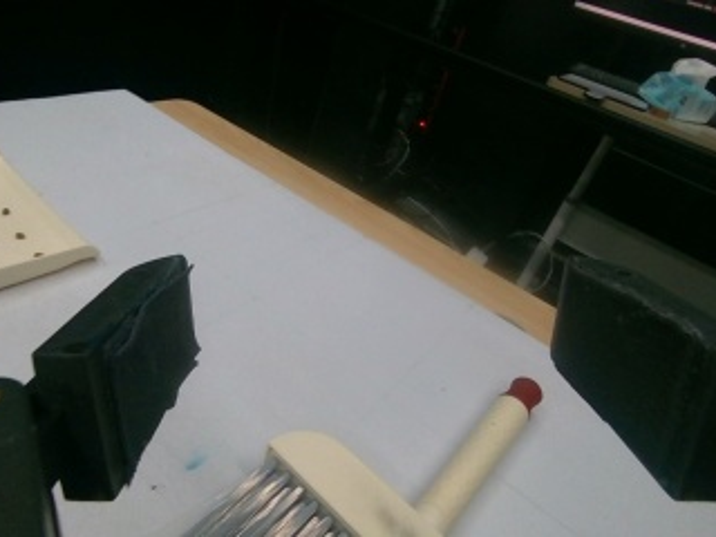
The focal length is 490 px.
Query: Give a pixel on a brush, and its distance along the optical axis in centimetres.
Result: x=354, y=479, 23.7 centimetres
